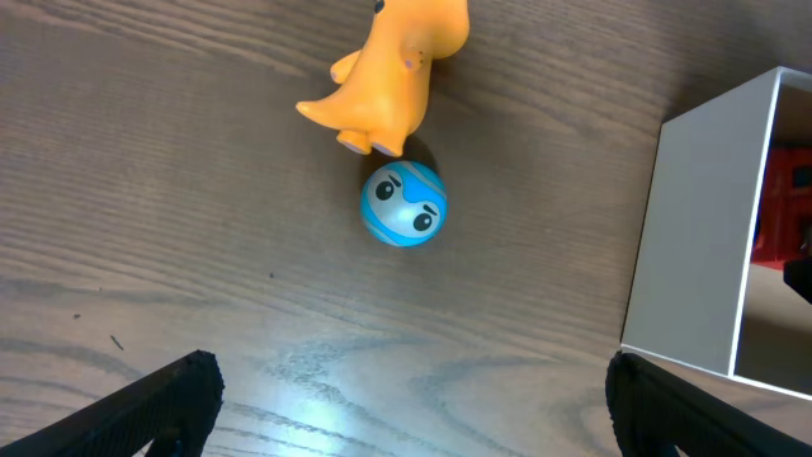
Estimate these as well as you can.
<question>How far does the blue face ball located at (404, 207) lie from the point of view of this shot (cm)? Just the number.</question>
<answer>25.6</answer>
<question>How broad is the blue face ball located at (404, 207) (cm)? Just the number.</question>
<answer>5.4</answer>
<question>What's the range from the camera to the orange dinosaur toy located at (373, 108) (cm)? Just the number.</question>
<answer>26.3</answer>
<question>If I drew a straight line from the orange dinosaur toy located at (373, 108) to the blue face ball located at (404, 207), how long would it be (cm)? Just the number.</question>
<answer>6.7</answer>
